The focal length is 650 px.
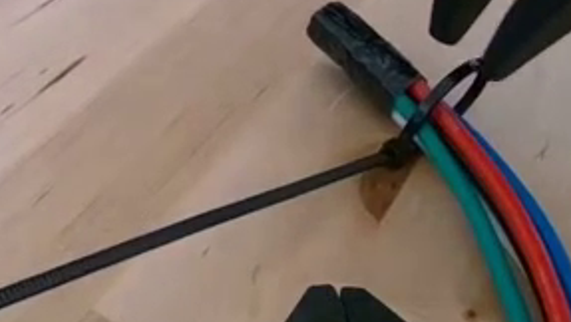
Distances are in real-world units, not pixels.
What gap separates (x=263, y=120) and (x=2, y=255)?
7.8 centimetres

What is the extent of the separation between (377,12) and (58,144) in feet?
0.38

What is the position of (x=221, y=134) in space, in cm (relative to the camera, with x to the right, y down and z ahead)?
(-1.8, -0.7, 18.0)

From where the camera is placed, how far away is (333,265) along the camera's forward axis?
0.15 meters

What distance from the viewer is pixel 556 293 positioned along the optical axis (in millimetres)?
138

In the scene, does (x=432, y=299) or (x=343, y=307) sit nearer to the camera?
(x=343, y=307)

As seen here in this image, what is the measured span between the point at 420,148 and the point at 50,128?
10.1cm

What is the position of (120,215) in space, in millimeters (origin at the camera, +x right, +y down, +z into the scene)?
(-41, 14, 158)

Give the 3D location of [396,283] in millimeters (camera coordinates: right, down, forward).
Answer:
(26, 29, 151)

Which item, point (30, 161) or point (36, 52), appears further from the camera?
point (36, 52)

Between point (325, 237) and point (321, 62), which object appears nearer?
point (325, 237)

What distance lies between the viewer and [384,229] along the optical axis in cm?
16.2

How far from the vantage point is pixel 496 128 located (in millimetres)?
191

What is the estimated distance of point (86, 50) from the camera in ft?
0.66

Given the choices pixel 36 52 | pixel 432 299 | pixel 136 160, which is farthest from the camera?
pixel 36 52

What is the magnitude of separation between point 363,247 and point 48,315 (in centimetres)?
7.4

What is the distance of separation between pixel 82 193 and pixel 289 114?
6.2 centimetres

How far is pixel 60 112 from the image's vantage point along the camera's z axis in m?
0.18

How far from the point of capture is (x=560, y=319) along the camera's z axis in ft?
0.44

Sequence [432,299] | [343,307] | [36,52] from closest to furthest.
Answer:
[343,307]
[432,299]
[36,52]

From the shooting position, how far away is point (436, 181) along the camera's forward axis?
0.17 m

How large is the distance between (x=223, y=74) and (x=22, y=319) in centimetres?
9.4

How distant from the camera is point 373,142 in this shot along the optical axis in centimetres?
18.3
